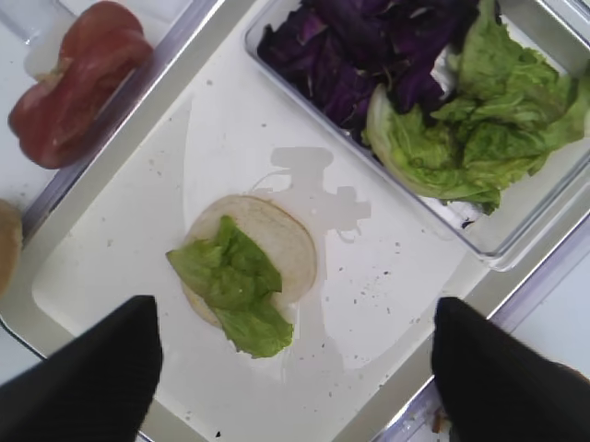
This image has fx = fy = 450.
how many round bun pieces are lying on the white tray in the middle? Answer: There is one round bun piece on the white tray.
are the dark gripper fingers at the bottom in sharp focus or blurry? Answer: Blurry, out of focus
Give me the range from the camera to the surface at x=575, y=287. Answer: 308 millimetres
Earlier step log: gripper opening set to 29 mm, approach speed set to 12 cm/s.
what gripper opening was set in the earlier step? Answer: 29 mm
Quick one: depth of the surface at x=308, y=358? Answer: 315 millimetres
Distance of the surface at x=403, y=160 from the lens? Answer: 276 millimetres
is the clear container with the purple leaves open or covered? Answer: It is open, with no lid on it.
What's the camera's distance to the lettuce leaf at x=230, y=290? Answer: 280 millimetres
